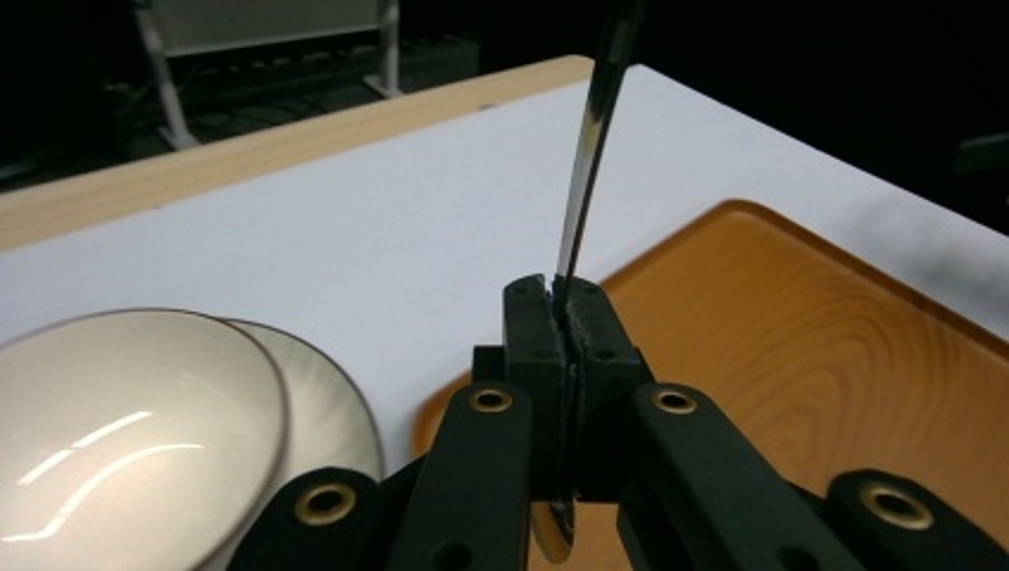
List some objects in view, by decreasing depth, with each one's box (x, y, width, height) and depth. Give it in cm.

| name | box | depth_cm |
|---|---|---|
| brown wooden tray | [566, 202, 443, 367] | 34.0 |
| white plate | [226, 319, 157, 164] | 23.9 |
| white plate | [0, 309, 288, 260] | 21.1 |

